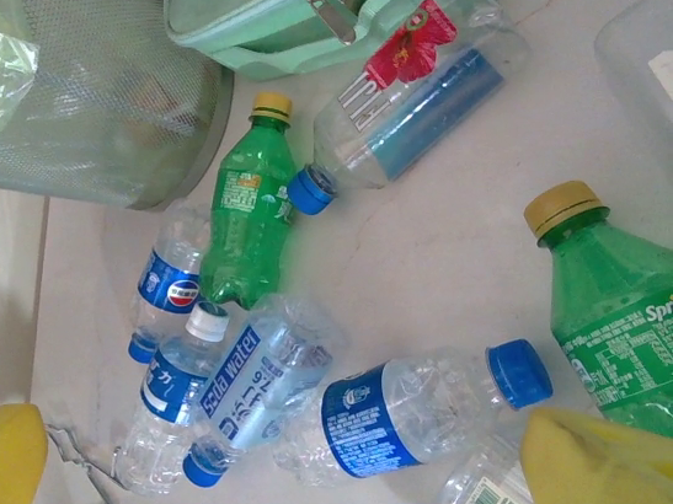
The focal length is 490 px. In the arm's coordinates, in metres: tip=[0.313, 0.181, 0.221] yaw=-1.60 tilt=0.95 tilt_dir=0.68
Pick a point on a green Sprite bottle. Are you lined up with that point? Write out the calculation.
Green Sprite bottle: at (612, 300)
Spot straight below the gripper: (538, 386)
Offset right in the picture: about 0.035 m
Offset up in the picture: about 0.035 m
Picture right, in the arm's axes = (cos(yaw), sin(yaw)) = (cos(-1.60), sin(-1.60)) = (-0.029, -1.000)
Picture up, in the arm's axes = (-sin(yaw), cos(yaw)) = (1.000, -0.029)
Move = offset right * picture right + offset up * picture up = 0.035 * (-0.029, -1.000) + 0.035 * (1.000, -0.029) = (0.034, -0.036) m
Target = tip + move = (0.313, 0.181) + (0.034, -0.036) = (0.347, 0.145) m
Length of the move = sqrt(0.034^2 + (-0.036)^2) = 0.050 m
Lined up (within 0.02 m)? 0.050 >= 0.02, so no
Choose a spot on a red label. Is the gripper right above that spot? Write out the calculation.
Red label: at (412, 51)
Spot straight below the gripper: (538, 386)
Offset right in the picture: about -0.041 m
Offset up in the picture: about 0.178 m
Picture right, in the arm's axes = (cos(yaw), sin(yaw)) = (cos(-1.60), sin(-1.60)) = (-0.029, -1.000)
Picture up, in the arm's axes = (-sin(yaw), cos(yaw)) = (1.000, -0.029)
Move = offset right * picture right + offset up * picture up = -0.041 * (-0.029, -1.000) + 0.178 * (1.000, -0.029) = (0.179, 0.036) m
Target = tip + move = (0.313, 0.181) + (0.179, 0.036) = (0.492, 0.217) m
Length of the move = sqrt(0.179^2 + 0.036^2) = 0.183 m
Lined up (within 0.02 m)? 0.183 >= 0.02, so no
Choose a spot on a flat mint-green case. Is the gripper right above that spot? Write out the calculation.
Flat mint-green case: at (292, 12)
Spot straight below the gripper: (538, 386)
Offset right in the picture: about -0.112 m
Offset up in the picture: about 0.227 m
Picture right, in the arm's axes = (cos(yaw), sin(yaw)) = (cos(-1.60), sin(-1.60)) = (-0.029, -1.000)
Picture up, in the arm's axes = (-sin(yaw), cos(yaw)) = (1.000, -0.029)
Move = offset right * picture right + offset up * picture up = -0.112 * (-0.029, -1.000) + 0.227 * (1.000, -0.029) = (0.230, 0.105) m
Target = tip + move = (0.313, 0.181) + (0.230, 0.105) = (0.543, 0.286) m
Length of the move = sqrt(0.230^2 + 0.105^2) = 0.253 m
Lined up (within 0.02 m)? 0.253 >= 0.02, so no
